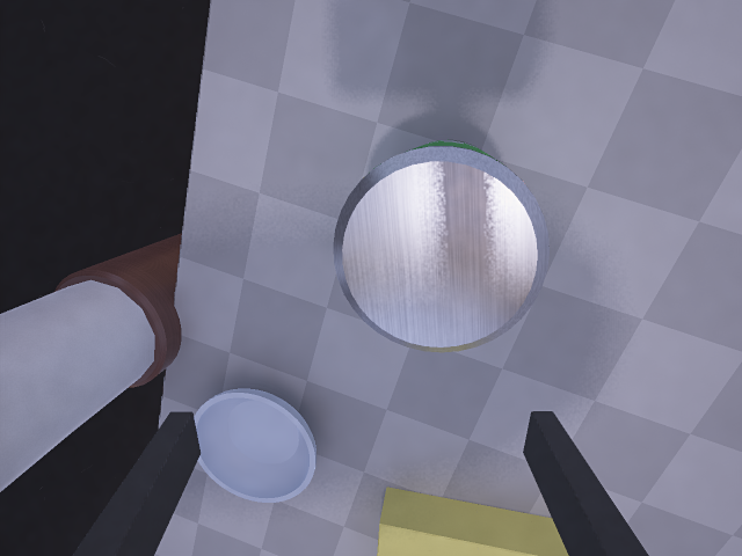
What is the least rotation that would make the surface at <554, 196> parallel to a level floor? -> 0°.
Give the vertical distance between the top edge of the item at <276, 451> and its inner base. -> 18 millimetres.
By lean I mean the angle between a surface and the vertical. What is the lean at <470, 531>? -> 0°.
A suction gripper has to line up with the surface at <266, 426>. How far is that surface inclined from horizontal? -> 0°.
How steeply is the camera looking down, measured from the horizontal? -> 68°.
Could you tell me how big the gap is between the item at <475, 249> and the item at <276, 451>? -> 132 millimetres.
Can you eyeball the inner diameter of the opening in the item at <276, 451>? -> 84 millimetres.
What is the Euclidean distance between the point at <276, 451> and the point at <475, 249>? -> 256 millimetres.
